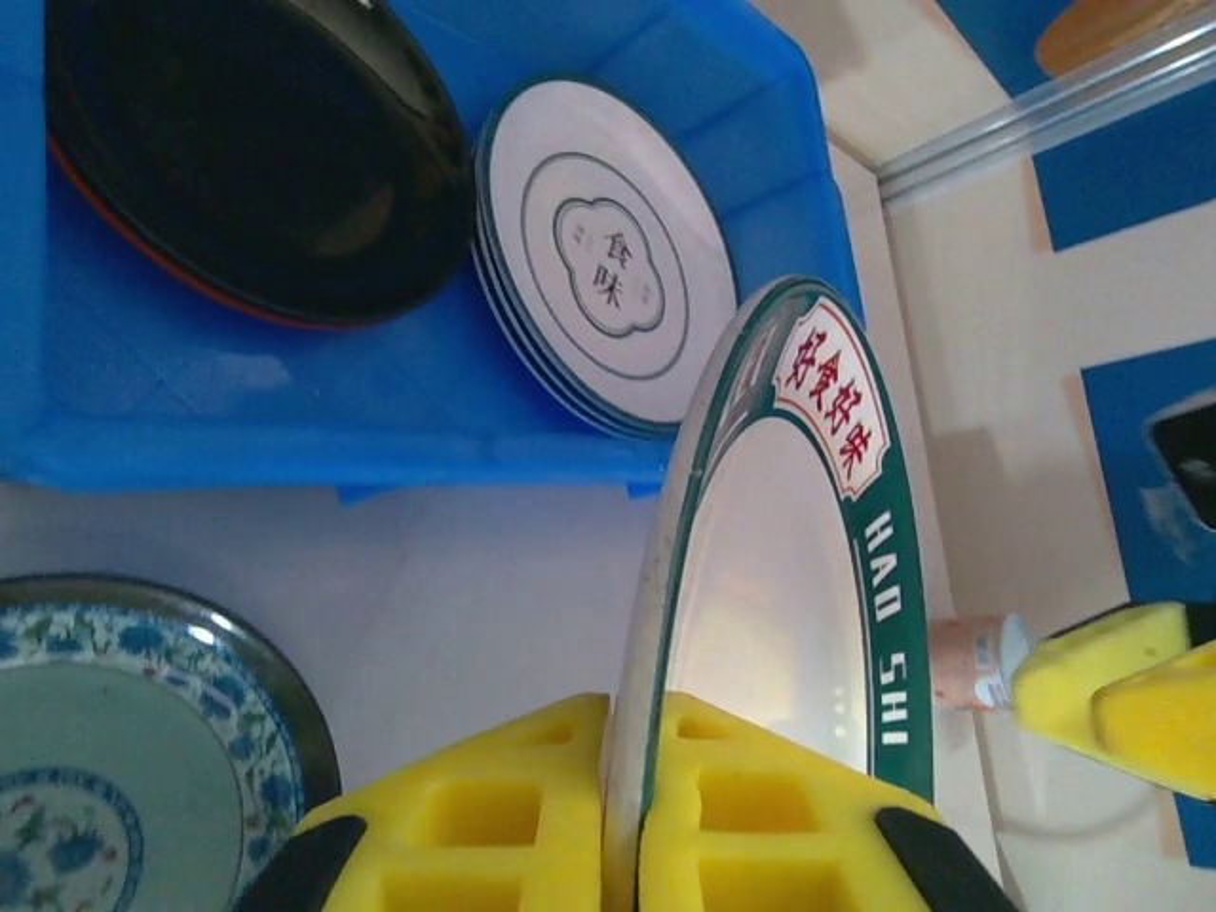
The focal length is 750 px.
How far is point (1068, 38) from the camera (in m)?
0.597
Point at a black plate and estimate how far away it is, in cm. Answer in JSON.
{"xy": [249, 154], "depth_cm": 24.3}
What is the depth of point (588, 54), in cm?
37.3
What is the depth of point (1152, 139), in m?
0.633
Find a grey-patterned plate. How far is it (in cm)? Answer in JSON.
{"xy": [608, 266], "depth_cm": 36.4}
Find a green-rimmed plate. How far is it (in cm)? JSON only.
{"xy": [770, 608], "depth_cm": 16.1}
